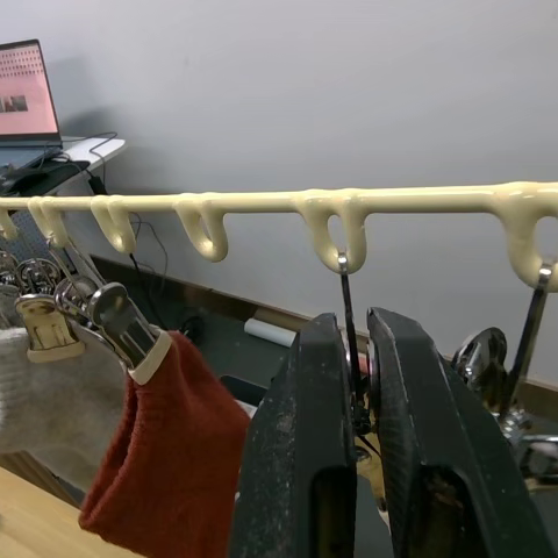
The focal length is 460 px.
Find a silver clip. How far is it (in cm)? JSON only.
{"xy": [113, 313], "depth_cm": 17.7}
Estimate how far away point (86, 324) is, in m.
0.186
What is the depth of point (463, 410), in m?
0.067
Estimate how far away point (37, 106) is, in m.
1.089
